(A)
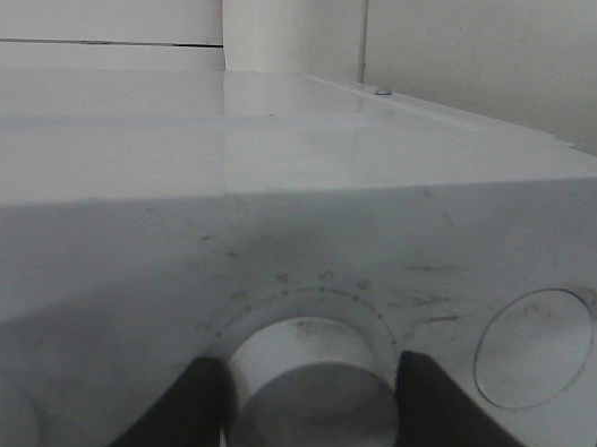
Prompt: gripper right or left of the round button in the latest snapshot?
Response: left

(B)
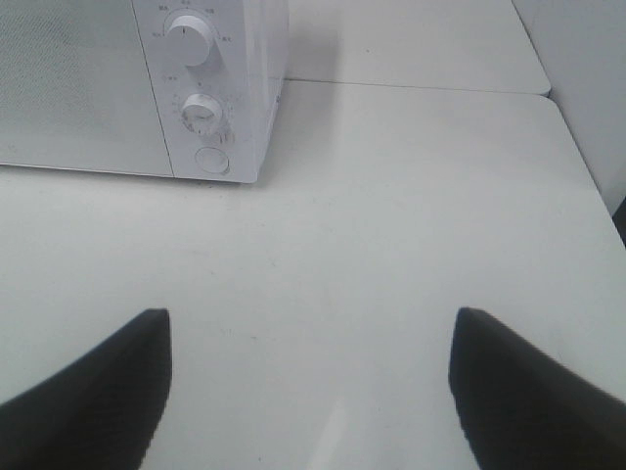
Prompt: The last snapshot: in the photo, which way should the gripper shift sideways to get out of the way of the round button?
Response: right

